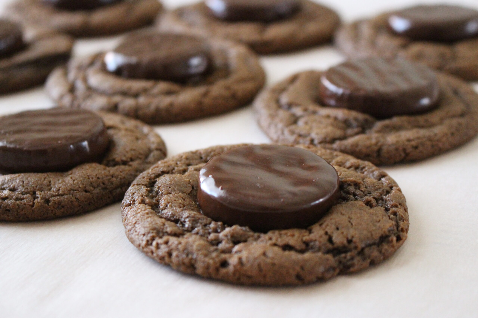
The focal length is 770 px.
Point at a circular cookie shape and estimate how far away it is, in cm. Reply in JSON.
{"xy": [274, 250], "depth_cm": 19.4}
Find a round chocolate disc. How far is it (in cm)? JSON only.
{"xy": [267, 188], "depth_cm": 20.3}
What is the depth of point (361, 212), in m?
0.21
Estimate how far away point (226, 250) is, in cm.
19.7
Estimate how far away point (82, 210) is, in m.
0.23
